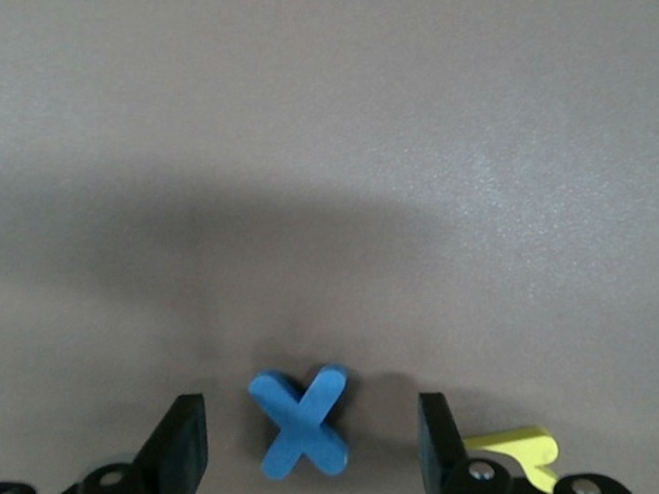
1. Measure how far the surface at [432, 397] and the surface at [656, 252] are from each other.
85 millimetres
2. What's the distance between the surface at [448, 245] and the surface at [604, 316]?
53 millimetres
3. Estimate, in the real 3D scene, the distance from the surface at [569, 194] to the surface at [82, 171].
152 millimetres
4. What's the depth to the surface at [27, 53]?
173 millimetres
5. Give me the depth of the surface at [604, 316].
168 millimetres
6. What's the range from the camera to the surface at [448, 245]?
169 millimetres
